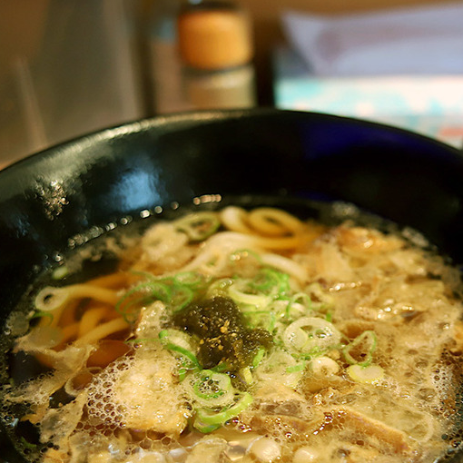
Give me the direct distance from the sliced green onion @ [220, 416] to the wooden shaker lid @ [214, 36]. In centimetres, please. 24.6 centimetres.
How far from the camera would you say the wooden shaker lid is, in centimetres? 38.4 centimetres.
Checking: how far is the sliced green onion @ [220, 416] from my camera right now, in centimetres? 20.9 centimetres.
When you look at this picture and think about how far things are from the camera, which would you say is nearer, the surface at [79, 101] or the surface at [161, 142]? The surface at [161, 142].
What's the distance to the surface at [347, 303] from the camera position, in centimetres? 25.5 centimetres.
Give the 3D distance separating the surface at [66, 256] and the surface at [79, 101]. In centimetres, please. 17.5 centimetres.
